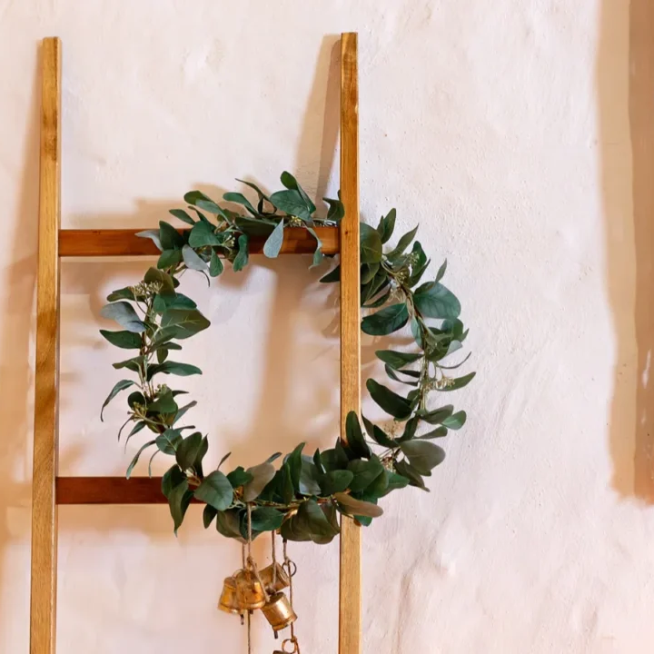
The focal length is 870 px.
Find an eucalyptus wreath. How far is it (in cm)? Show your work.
Location: (296, 472)
Edges: (139, 235), (429, 472)
Span in pixels = √((429 − 139)² + (472 − 235)²) = 375 px
Physical span ≈ 46.0 cm
Depth = focal length × physical span / span in pixels = 870 × 46.0 / 375 = 106.7 cm
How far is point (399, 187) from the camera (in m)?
1.158
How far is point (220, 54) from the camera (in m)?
1.158
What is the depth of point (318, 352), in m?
1.162
